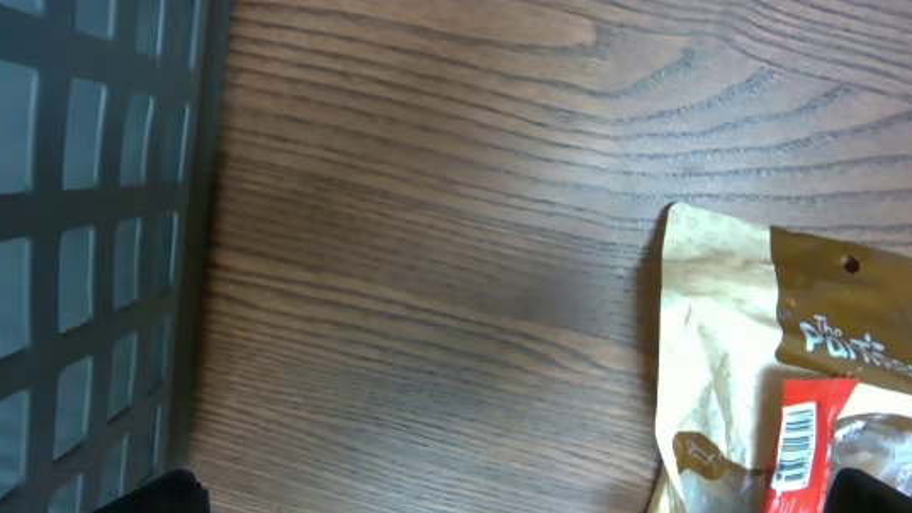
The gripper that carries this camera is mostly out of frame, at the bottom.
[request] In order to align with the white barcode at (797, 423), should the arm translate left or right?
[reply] The lateral correction needed for the white barcode at (797, 423) is to the right.
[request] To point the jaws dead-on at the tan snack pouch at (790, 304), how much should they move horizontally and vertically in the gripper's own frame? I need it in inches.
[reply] In the gripper's frame, pointing the fingers straight at the tan snack pouch at (790, 304) calls for a shift of 4.4 inches right and 0.8 inches down.
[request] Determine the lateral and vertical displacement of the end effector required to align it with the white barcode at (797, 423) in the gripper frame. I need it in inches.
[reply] The in-plane displacement from the gripper axis to the white barcode at (797, 423) amounts to 4.2 inches right and 2.1 inches down.
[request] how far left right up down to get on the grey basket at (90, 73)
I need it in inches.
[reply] The in-plane displacement between the gripper axis and the grey basket at (90, 73) amounts to 3.9 inches left and 2.6 inches up.
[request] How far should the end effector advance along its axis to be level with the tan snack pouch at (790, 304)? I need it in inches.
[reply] Only counting the approach direction, the tan snack pouch at (790, 304) is forward of the fingertip plane by 4.8 inches.
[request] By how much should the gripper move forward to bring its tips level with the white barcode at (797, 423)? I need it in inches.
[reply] Projected onto the approach axis, the distance from the fingertips to the white barcode at (797, 423) comes to 3.5 inches.
